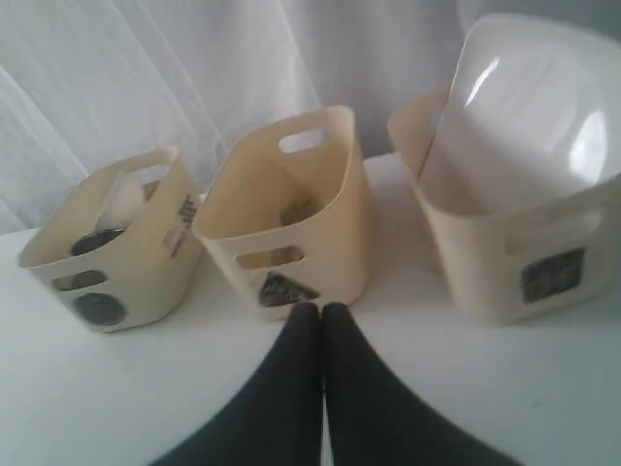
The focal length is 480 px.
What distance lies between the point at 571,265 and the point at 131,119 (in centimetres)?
78.8

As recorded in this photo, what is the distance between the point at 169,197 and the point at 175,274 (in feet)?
0.379

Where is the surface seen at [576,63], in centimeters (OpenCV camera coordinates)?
(24.7, -13.7, 44.6)

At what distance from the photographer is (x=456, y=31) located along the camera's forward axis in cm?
71.6

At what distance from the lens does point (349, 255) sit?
539 millimetres

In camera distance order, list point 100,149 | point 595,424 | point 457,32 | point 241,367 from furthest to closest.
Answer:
1. point 100,149
2. point 457,32
3. point 241,367
4. point 595,424

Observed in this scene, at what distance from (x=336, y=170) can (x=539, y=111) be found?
0.293m

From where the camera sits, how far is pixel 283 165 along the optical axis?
73.6 centimetres

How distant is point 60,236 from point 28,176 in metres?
0.427

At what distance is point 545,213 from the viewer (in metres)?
0.386

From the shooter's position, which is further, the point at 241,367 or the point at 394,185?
the point at 394,185

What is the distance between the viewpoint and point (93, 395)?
57.2cm

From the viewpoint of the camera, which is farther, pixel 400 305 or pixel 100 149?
pixel 100 149

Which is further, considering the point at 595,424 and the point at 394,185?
the point at 394,185

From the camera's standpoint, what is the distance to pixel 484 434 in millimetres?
417

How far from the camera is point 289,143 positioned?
0.721 m

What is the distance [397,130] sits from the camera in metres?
0.585

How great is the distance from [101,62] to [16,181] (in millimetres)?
398

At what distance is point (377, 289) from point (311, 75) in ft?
1.283

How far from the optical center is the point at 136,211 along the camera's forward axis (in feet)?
2.484

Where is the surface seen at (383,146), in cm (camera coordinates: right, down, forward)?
(13.2, -11.7, 84.8)

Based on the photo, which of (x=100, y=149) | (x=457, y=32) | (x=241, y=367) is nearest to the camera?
(x=241, y=367)

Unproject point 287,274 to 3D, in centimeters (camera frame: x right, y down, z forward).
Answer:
(-2.4, 6.7, 51.9)
